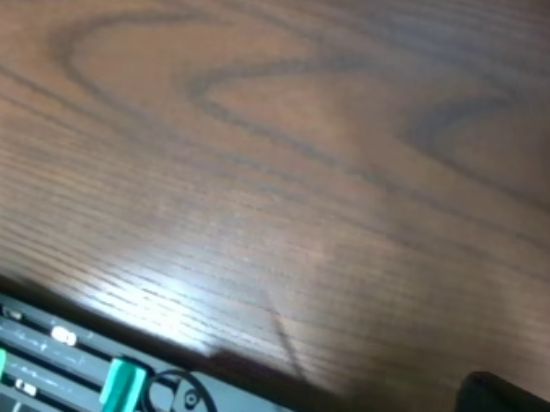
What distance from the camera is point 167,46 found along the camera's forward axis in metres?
0.334

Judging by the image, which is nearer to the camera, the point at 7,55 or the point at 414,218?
the point at 414,218

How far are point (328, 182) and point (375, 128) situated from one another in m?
0.041

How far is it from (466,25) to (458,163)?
0.263 feet

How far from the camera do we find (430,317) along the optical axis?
0.313 meters

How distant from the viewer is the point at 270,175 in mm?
324

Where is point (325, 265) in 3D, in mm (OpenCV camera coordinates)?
(29, 35, 319)

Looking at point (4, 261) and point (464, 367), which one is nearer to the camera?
point (464, 367)

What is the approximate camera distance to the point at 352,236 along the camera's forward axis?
31.9cm

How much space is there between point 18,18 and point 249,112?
175mm

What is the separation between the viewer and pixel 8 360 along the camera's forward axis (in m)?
0.305

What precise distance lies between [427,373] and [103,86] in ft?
0.869

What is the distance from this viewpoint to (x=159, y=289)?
1.060ft

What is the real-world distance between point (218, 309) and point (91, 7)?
0.706 ft

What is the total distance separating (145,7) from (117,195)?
12.4cm

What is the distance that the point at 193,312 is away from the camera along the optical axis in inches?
12.63

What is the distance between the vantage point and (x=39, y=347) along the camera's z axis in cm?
30.6

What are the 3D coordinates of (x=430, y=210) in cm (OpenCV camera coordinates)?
(8.8, 0.3, 31.7)

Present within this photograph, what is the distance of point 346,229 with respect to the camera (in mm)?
319

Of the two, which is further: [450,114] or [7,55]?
[7,55]

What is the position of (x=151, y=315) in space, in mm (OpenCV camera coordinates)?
(-78, 69, 322)
